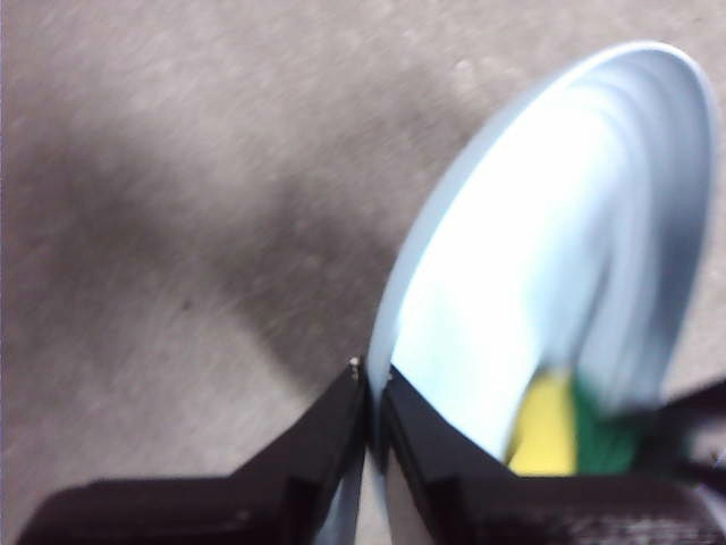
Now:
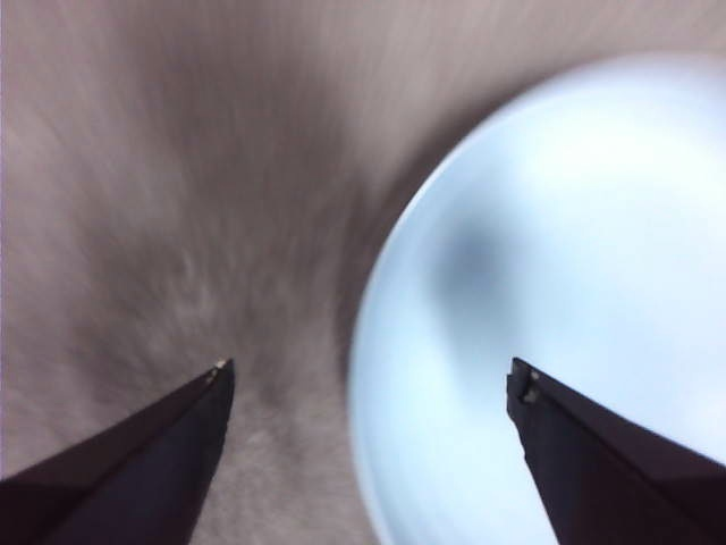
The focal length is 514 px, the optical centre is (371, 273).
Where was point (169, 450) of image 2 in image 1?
on the gripper
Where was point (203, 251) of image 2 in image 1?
out of view
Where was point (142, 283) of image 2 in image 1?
out of view
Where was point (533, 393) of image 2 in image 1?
on the gripper
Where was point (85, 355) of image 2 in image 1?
out of view
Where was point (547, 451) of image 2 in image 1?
on the gripper
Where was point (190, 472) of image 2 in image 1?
on the gripper
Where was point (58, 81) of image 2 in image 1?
out of view
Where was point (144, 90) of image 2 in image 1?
out of view
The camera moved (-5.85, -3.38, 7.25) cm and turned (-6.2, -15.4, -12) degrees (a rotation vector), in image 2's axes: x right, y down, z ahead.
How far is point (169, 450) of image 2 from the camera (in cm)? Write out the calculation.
Match in image 1: it moves with the camera, so can't triangulate
Estimated depth: about 9.5 cm
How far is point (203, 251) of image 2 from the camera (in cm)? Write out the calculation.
Match in image 1: out of view, so can't triangulate
Estimated depth: about 18.0 cm
